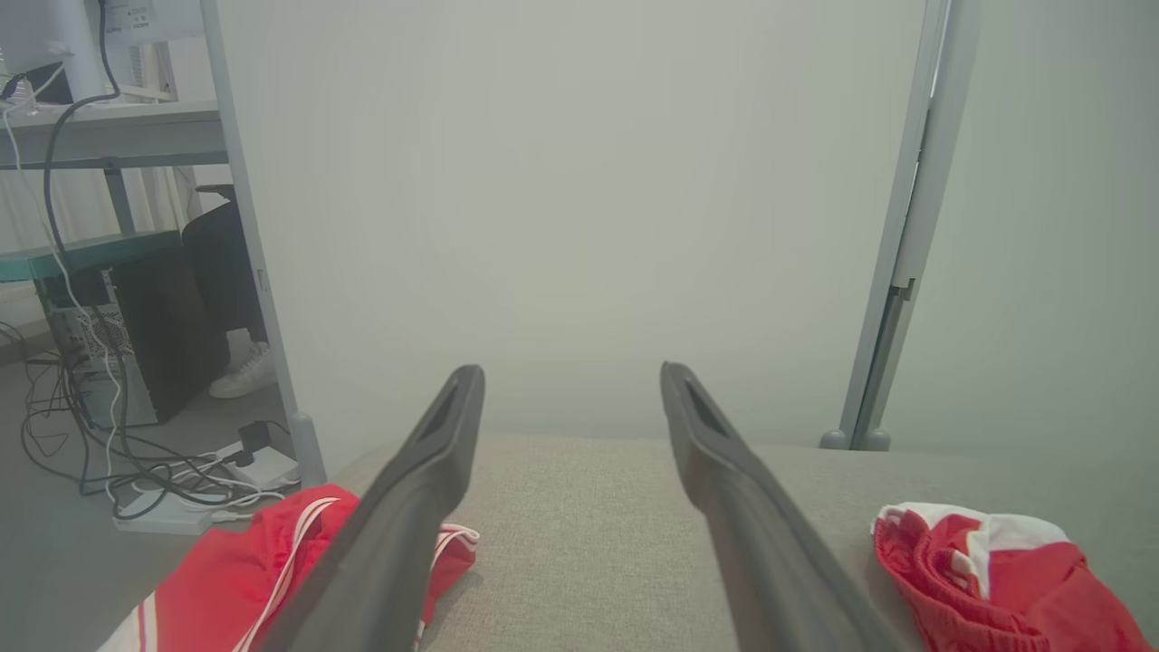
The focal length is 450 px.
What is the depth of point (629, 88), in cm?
60.5
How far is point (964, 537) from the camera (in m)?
0.279
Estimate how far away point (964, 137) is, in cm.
59.5
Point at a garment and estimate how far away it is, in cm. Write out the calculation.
Position in the image: (215, 250)
Opposite edges: (207, 213), (234, 329)
Size in the image = sqrt((234 - 207)**2 + (329 - 213)**2) = 119 px
Actual size ~ 39.9 cm
Distance = focal length * actual size / size in the image = 450 * 39.9 / 119 = 150.9 cm
